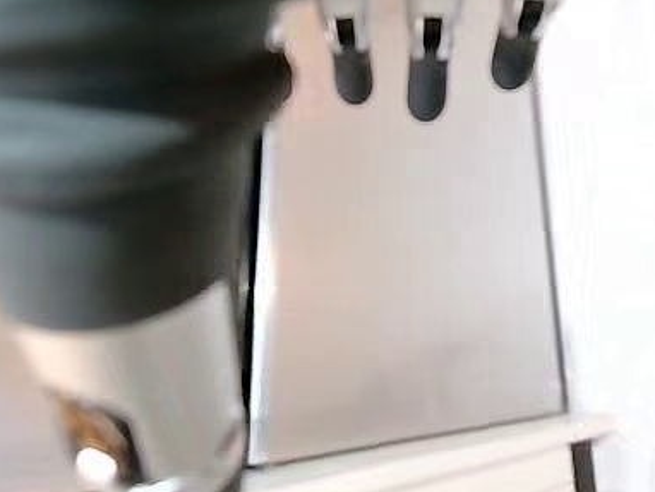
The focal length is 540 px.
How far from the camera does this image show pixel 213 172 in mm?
72

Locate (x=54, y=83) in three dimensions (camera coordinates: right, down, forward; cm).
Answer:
(-2.9, -1.7, 5.9)

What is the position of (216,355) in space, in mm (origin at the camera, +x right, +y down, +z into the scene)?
(-20, 20, 101)

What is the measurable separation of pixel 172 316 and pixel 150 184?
0.082 feet

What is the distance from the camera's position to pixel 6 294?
3.04 inches

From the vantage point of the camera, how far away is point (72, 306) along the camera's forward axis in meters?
0.077

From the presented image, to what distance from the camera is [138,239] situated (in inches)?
2.86

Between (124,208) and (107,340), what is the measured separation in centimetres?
2.3

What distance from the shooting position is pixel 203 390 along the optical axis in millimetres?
99

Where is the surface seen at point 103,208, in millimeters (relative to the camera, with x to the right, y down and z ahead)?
(-27, -5, 68)

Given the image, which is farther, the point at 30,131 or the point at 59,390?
the point at 59,390

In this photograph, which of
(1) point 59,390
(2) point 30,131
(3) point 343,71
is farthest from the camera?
(3) point 343,71

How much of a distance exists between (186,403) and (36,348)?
25mm

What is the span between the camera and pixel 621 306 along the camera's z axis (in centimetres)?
86.5

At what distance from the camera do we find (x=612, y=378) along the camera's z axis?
0.853 m

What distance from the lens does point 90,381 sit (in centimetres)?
8.6

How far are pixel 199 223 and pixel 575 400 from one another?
0.960 metres

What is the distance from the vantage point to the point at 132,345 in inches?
3.27

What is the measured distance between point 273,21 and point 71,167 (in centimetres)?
3.0

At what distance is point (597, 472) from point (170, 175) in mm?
962

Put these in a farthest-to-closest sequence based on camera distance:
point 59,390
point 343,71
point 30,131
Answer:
point 343,71 → point 59,390 → point 30,131

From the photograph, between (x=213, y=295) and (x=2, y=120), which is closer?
(x=2, y=120)
